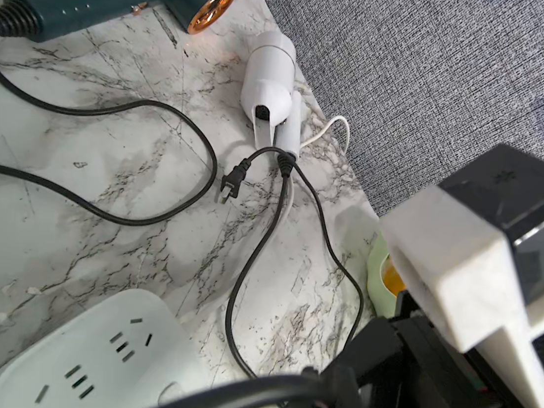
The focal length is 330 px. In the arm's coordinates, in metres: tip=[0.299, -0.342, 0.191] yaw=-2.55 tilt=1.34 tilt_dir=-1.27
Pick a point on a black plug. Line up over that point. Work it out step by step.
Black plug: pixel (234, 179)
Going straight down, the gripper lands at: (318, 382)
Error right in the picture ≈ 0.045 m, ignoring height (the point only appears left of the landing spot because of the viewpoint)
Error up in the picture ≈ 0.202 m
Picture right, in the arm's axes = (cos(yaw), sin(yaw)) = (cos(-2.55), sin(-2.55)) = (-0.830, -0.558)
Picture up, in the arm's axes = (-sin(yaw), cos(yaw)) = (0.558, -0.830)
Move = error right · picture right + error up · picture up = 0.045 · (-0.830, -0.558) + 0.202 · (0.558, -0.830) = (0.075, -0.193) m
New position = tip + move = (0.299, -0.342) + (0.075, -0.193) = (0.374, -0.535) m
Distance to move = √(0.075² + (-0.193)²) = 0.207 m
Lined up before moving (within 0.02 m)? 0.207 ≥ 0.02, so no
